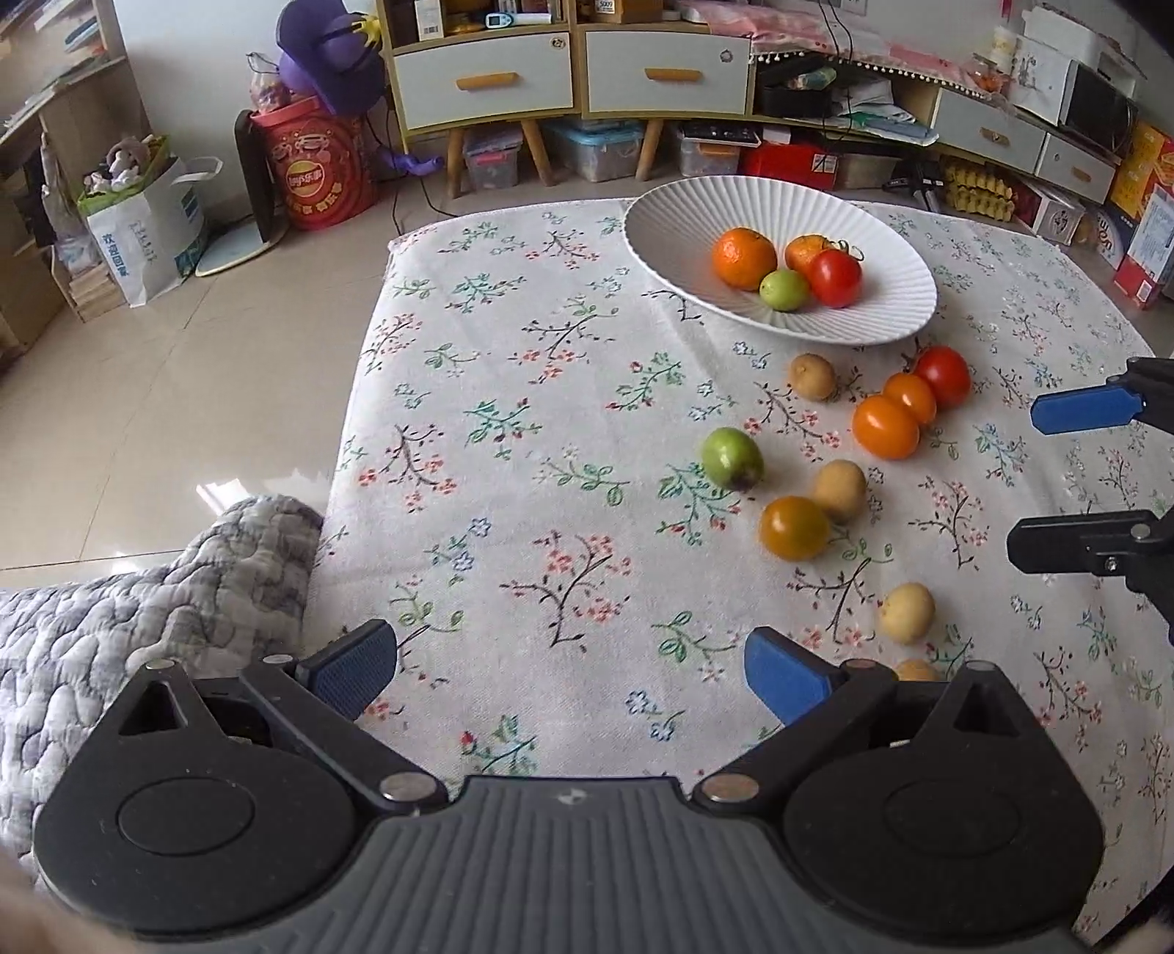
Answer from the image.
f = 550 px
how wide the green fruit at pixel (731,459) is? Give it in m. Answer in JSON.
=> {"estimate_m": 0.027}
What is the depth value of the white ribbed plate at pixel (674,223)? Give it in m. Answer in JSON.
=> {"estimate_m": 0.336}
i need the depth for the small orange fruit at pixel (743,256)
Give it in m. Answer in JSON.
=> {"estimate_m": 0.298}
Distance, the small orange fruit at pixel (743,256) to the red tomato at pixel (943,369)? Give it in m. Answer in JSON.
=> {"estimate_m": 0.138}
